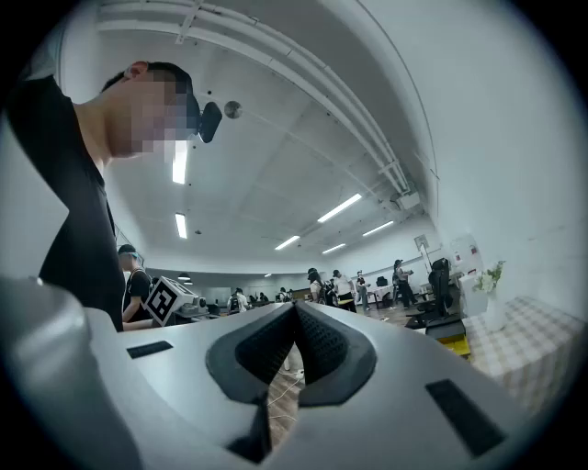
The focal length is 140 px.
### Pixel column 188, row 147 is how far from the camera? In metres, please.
~2.03 meters

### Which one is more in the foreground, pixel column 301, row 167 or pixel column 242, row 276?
Pixel column 301, row 167

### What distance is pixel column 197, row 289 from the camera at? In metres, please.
~5.44 meters

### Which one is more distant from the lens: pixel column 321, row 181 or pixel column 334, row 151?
Pixel column 321, row 181

